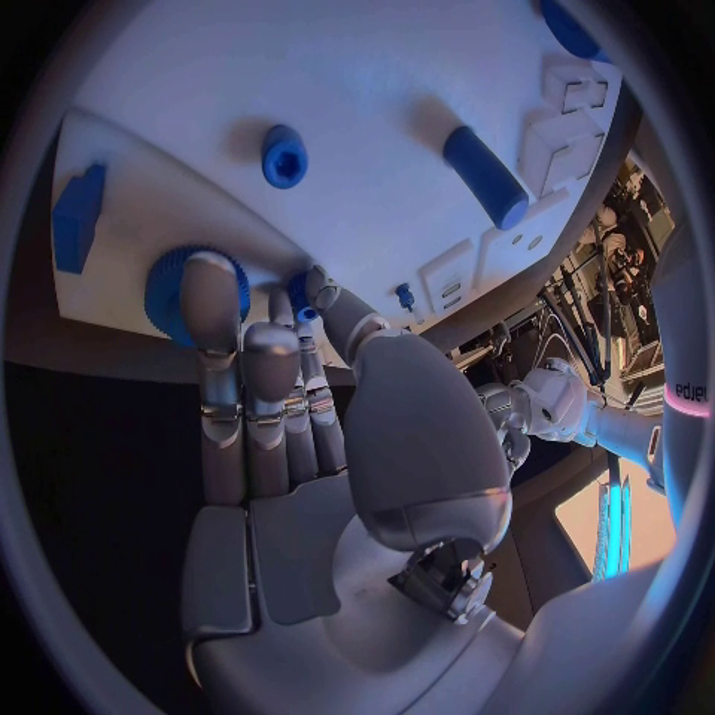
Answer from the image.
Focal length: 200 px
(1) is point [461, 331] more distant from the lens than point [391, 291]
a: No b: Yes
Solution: b
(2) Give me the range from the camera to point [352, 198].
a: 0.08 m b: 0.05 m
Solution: a
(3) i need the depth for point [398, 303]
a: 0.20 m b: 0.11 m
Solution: a
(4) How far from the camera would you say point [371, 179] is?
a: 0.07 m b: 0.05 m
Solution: a
